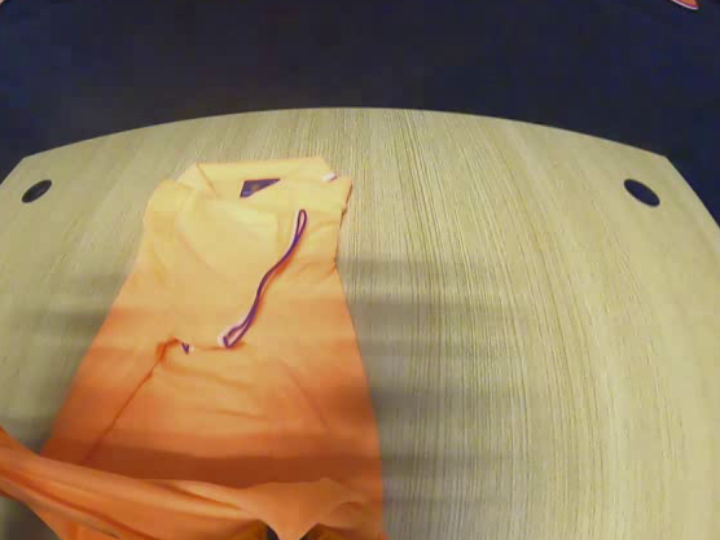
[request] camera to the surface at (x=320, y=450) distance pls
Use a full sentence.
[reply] Looking through the camera, the surface at (x=320, y=450) is about 25.5 centimetres away.
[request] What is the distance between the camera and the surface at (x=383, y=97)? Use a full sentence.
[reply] From where the picture was taken, the surface at (x=383, y=97) is about 54.0 centimetres away.
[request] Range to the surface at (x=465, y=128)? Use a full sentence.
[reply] The camera is separated from the surface at (x=465, y=128) by 53.0 centimetres.
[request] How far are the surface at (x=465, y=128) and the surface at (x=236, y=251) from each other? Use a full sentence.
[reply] Between the surface at (x=465, y=128) and the surface at (x=236, y=251), the distance is 36.5 centimetres.
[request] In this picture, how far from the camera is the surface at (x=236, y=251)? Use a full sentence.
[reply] The camera sees the surface at (x=236, y=251) at a depth of 37.2 centimetres.
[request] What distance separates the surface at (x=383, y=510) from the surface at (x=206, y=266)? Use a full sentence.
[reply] The real-world distance between the surface at (x=383, y=510) and the surface at (x=206, y=266) is approximately 27.7 centimetres.
